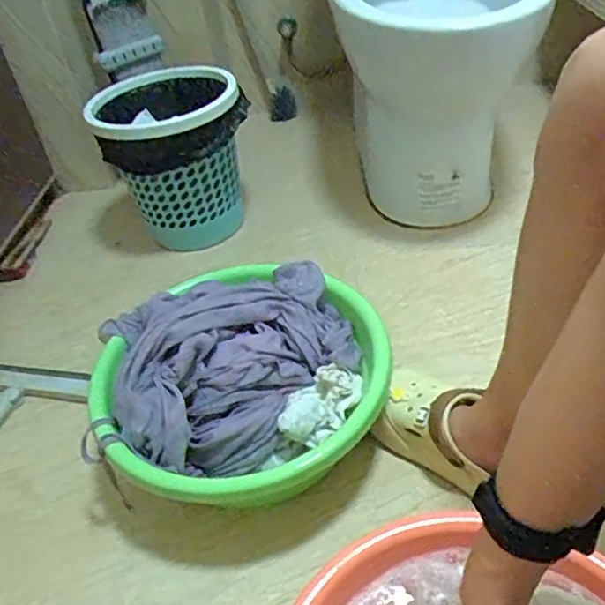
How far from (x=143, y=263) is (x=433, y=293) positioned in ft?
1.693

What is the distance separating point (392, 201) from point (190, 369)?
61.5 centimetres

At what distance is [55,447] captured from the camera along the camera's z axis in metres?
0.798

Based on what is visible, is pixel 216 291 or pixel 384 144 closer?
pixel 216 291

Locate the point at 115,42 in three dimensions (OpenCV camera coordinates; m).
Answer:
(-0.338, -0.468, 1.032)

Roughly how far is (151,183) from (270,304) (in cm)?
36.0

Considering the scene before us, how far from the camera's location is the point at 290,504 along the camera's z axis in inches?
26.92

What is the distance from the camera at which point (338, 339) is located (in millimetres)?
749

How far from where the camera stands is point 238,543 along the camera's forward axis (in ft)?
2.197

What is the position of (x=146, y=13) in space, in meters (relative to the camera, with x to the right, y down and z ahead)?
(-0.288, -0.534, 1.059)

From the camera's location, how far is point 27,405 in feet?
2.758

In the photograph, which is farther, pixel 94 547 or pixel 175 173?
pixel 175 173

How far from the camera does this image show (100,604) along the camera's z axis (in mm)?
632

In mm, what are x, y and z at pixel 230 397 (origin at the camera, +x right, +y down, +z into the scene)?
(-87, 114, 689)

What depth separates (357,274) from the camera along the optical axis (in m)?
1.007

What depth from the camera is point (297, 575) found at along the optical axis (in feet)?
2.052

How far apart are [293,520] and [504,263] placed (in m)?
0.557

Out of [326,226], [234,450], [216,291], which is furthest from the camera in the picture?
[326,226]

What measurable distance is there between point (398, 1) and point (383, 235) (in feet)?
1.356

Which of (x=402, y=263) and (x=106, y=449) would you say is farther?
(x=402, y=263)

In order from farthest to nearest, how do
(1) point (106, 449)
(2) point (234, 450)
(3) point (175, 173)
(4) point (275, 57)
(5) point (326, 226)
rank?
(4) point (275, 57), (5) point (326, 226), (3) point (175, 173), (2) point (234, 450), (1) point (106, 449)

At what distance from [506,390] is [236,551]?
14.03 inches

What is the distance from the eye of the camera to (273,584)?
2.036 feet
